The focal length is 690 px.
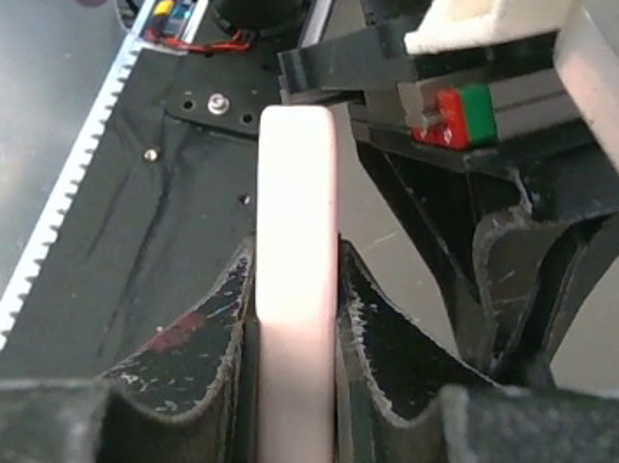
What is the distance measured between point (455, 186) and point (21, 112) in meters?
0.36

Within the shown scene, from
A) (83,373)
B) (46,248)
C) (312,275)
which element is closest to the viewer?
(312,275)

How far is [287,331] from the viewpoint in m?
0.10

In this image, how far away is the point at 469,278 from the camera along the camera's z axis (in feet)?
0.58

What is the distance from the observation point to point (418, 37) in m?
0.09

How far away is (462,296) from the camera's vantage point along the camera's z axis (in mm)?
185

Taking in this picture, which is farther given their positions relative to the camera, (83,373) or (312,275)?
(83,373)

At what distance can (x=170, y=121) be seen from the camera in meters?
0.44

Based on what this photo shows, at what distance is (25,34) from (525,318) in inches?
16.63

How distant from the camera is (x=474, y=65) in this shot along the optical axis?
89 millimetres

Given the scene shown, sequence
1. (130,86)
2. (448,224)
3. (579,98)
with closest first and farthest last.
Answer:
(579,98), (448,224), (130,86)

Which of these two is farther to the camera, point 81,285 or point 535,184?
point 81,285

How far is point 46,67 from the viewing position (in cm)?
45.6

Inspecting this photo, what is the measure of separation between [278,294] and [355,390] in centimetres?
2.4

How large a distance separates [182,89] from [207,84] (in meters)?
0.02

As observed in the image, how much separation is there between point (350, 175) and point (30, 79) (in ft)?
0.74

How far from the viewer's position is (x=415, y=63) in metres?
0.09

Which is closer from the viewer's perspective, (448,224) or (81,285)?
(448,224)

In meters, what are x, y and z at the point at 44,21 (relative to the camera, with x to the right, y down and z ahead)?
(-0.186, -0.147, 0.470)

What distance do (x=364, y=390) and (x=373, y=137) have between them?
0.09 metres

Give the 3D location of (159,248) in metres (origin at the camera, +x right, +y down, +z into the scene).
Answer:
(-0.088, 0.010, 0.408)

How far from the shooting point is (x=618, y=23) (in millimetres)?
62

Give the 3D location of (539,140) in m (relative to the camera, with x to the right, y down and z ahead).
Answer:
(0.030, -0.012, 0.089)
